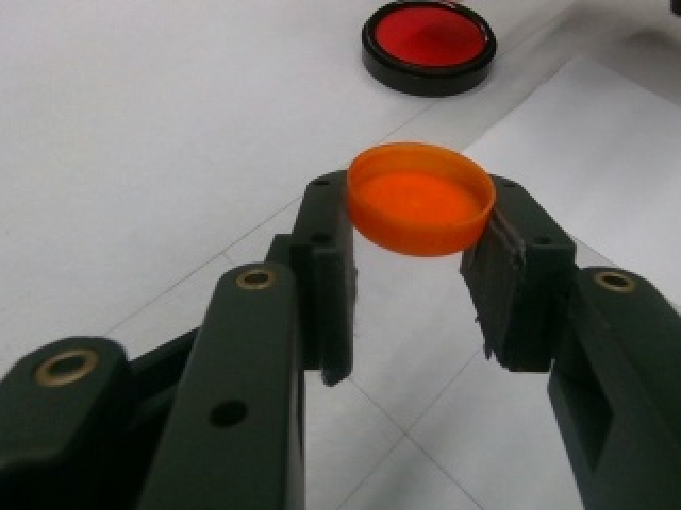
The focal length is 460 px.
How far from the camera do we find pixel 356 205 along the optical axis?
0.095 metres

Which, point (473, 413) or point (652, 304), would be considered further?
point (473, 413)

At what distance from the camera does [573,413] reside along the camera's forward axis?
0.074m

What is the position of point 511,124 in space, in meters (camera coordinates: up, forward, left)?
(0.061, 0.210, -0.081)

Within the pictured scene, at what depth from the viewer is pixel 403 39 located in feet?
0.749

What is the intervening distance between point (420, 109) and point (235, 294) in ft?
0.558

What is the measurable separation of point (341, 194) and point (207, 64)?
0.573ft

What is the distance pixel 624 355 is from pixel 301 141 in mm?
170

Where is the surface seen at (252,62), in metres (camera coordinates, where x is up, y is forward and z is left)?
(0.098, 0.239, 0.044)

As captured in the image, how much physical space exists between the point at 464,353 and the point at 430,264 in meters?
0.036

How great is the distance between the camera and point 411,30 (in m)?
0.233

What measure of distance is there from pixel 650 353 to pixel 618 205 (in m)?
0.147

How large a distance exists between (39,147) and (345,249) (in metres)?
0.180

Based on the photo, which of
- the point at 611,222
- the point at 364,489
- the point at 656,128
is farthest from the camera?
the point at 656,128

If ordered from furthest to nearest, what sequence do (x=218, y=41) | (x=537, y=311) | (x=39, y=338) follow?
1. (x=218, y=41)
2. (x=39, y=338)
3. (x=537, y=311)

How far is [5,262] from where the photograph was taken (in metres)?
0.172

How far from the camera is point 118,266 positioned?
17.1 centimetres

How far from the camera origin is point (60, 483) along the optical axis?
0.168 feet

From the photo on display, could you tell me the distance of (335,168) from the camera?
0.197m

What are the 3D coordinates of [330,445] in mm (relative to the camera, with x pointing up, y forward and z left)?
(-55, 134, 2)

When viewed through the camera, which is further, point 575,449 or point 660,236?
point 660,236

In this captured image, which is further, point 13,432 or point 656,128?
point 656,128

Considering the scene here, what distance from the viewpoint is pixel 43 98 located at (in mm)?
224
